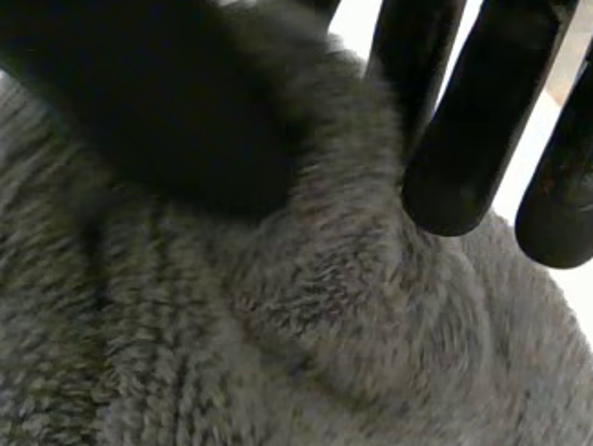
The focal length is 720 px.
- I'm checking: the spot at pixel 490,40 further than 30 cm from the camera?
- No.
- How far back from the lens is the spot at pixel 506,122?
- Roughly 12 cm.
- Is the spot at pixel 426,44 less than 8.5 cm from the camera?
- No.
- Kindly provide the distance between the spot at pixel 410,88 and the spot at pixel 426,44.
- Roughly 1 cm.
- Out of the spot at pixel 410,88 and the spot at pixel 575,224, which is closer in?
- The spot at pixel 575,224.
